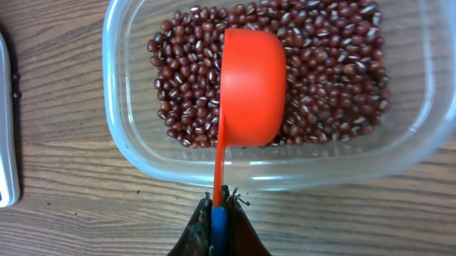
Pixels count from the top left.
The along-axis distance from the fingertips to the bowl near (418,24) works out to 92 millimeters.
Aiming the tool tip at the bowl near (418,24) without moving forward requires 124 millimeters right and 70 millimeters up.
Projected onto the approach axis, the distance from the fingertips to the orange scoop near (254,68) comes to 30 millimeters.
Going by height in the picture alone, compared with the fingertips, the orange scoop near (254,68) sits higher.
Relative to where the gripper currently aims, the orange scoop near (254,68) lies 12 millimeters right and 53 millimeters up.
